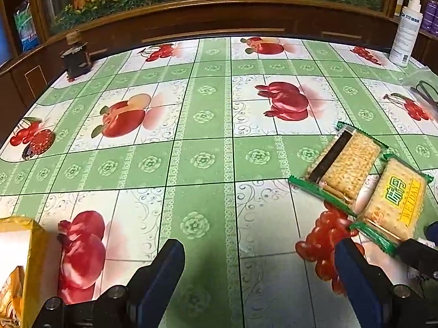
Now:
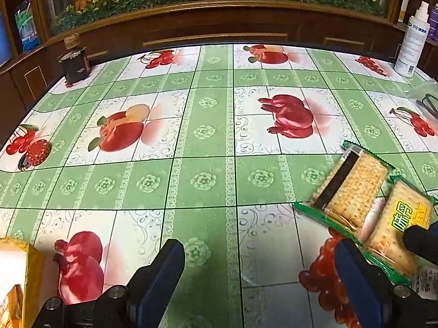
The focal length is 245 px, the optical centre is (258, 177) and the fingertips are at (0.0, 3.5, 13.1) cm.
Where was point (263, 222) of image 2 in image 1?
[260, 196]
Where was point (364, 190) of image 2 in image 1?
[358, 166]
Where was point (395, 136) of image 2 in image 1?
[389, 119]
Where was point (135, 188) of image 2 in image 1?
[137, 169]
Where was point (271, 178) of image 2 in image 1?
[267, 156]
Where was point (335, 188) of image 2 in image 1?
[329, 163]
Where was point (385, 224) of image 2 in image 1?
[379, 197]
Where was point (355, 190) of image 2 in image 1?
[348, 165]
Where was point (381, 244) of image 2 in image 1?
[376, 215]
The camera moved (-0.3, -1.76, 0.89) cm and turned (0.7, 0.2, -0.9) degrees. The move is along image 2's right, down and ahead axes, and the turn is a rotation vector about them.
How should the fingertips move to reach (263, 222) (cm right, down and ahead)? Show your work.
Match in image 1: (260, 196)
Lens distortion: small
With the camera's turn undone = (260, 196) rotated by (-0.7, -0.2, 0.9) degrees = (259, 199)
Parallax in y = 199 - 222 = -23 px
Pixels from centre = 199 - 177 = 22 px
Depth = (focal length × move down - pixels from centre × move ahead) / parallax = (245 × (-1.76) - 22 × 0.89) / (-23) = (-431.2 - 19.58) / (-23) = -450.78 / (-23) = 19.6 cm
Right of the camera = (x - centre x) × depth / focal length = (263 - 258) × 19.6 / 245 = 0.4 cm
Down from the camera = (y - centre y) × depth / focal length = (222 - 177) × 19.6 / 245 = 3.6 cm
Offset = (right, down, depth) - fingertips = (0.4, 3.6, 19.6) - (0.0, 3.5, 13.1) = (0.4, 0.1, 6.5) cm
Between the fingers? no
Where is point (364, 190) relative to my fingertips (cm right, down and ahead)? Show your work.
Match in image 1: (358, 166)
Lens distortion: too large to triangulate
Depth by eye ≈ 19.2 cm
Right of the camera ≈ 8.9 cm
Down from the camera ≈ 1.1 cm
Offset = (right, down, depth) - fingertips = (8.9, 1.1, 19.2) - (0.0, 3.5, 13.1) = (8.9, -2.4, 6.1) cm
Between the fingers? no
